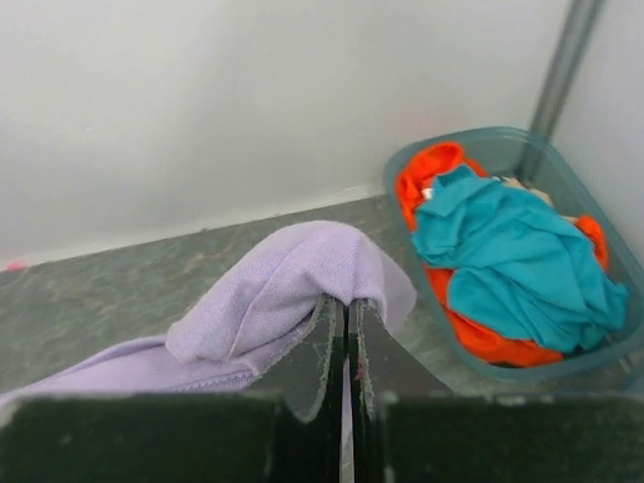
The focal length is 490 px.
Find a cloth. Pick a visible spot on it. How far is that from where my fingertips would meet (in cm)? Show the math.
Where the fingertips would meet: pixel (348, 302), depth: about 14.9 cm
Cloth: pixel (529, 280), depth: about 54.4 cm
Forward = object depth - fingertip depth = 54.4 - 14.9 = 39.5 cm
Right of the fingertips: about 19.8 cm
Down from the fingertips: about 3.1 cm
Straight-line distance = sqrt(forward^2 + right^2 + down^2) = sqrt(39.5^2 + 19.8^2 + 3.1^2) = 44.3 cm
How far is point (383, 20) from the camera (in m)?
0.54
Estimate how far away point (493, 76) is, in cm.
63.5
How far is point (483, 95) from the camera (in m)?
0.66
